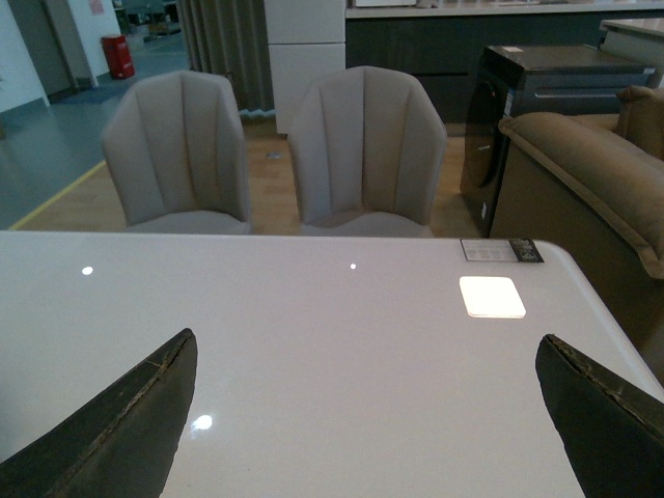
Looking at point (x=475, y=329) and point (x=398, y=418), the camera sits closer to point (x=398, y=418).
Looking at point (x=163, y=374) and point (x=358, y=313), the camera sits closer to point (x=163, y=374).
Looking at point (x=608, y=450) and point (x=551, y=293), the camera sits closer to point (x=608, y=450).
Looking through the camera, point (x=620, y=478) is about 7.5 centimeters away.
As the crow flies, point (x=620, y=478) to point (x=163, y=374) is 8.9 centimeters.
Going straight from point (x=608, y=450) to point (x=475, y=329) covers 56.3 centimeters.
